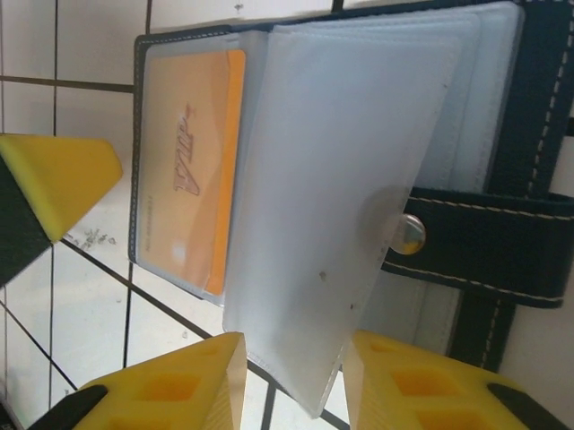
If you ran a tape measure from the lens to each object, which of the strap at pixel (495,246) or the beige credit card at pixel (192,102) would give the larger reading?
the beige credit card

Which sits closer to the frame's left border: the strap at pixel (495,246) or the beige credit card at pixel (192,102)?
the beige credit card

If every pixel's x were replaced by width minus x, which side would the strap at pixel (495,246) land on, left or right?
left

If this photo were printed on thin paper, held up to a light and viewed from the back, on which side would the beige credit card at pixel (192,102) be: left or right?
right

Suppose the image is mirrored top-to-bottom; is the beige credit card at pixel (192,102) then positioned lower in it than the strap at pixel (495,246)?
yes

